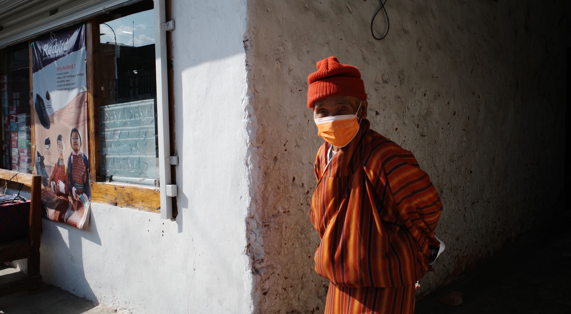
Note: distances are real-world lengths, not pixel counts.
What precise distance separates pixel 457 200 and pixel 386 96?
1499 millimetres

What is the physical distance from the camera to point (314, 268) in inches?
107

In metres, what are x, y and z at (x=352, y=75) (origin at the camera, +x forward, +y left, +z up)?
(1.67, -0.27, 0.32)

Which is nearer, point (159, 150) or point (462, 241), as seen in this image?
point (159, 150)

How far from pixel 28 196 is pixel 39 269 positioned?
97 cm

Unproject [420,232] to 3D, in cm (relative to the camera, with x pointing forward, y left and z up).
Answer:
(167, -54, -30)

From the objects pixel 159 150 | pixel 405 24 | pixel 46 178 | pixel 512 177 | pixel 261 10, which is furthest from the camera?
pixel 512 177

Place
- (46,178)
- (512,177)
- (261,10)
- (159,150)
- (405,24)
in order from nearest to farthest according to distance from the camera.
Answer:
(261,10) < (159,150) < (405,24) < (46,178) < (512,177)

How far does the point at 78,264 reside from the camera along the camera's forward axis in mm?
3797

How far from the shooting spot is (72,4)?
142 inches

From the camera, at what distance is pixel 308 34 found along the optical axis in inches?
104

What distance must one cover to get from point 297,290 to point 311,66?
1.41m

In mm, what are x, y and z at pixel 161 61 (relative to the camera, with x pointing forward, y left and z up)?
(2764, 818, 628)

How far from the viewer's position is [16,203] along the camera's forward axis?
4043 millimetres

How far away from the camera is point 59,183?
3975 millimetres

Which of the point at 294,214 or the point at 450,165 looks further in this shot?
the point at 450,165

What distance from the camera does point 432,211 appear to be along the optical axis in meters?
1.62

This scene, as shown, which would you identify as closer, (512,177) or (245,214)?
(245,214)

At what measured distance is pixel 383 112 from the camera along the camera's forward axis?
316 cm

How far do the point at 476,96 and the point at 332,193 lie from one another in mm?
3340

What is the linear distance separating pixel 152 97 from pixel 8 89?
112 inches

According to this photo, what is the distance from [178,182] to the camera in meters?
2.80

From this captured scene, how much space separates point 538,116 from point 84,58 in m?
5.74
